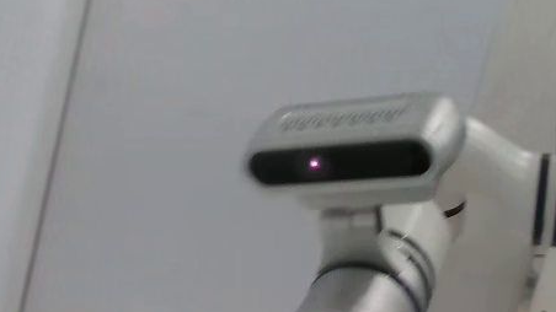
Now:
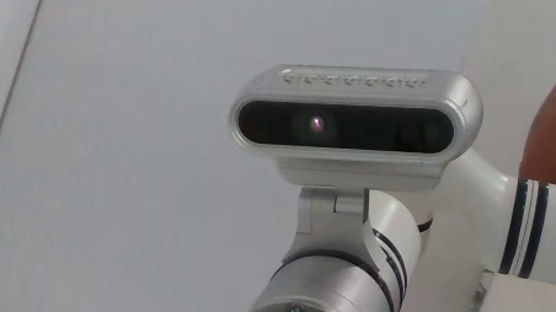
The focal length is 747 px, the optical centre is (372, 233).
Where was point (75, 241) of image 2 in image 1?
[133, 260]
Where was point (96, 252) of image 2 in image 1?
[153, 269]
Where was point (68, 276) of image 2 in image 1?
[129, 294]
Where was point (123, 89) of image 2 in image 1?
[162, 114]
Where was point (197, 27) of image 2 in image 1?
[224, 48]
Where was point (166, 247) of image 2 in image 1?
[216, 258]
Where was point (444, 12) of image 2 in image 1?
[457, 6]
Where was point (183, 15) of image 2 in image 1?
[211, 38]
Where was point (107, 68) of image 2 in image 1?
[146, 96]
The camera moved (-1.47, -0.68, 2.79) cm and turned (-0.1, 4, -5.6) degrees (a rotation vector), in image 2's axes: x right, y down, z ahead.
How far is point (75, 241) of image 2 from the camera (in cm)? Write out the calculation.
In image 1: (133, 260)
Lens distortion: small
Without the rotation = (133, 260) rotated by (0.1, -4, 5.6) degrees = (73, 233)
Disparity in y = 233 − 241 = -8 px, too small to triangulate
Depth ≈ 71.7 cm
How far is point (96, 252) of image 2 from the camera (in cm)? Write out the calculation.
In image 1: (153, 269)
Lens distortion: small
Without the rotation = (153, 269) rotated by (0.1, -4, 5.6) degrees = (93, 244)
Disparity in y = 244 − 252 = -8 px, too small to triangulate
Depth ≈ 71.7 cm
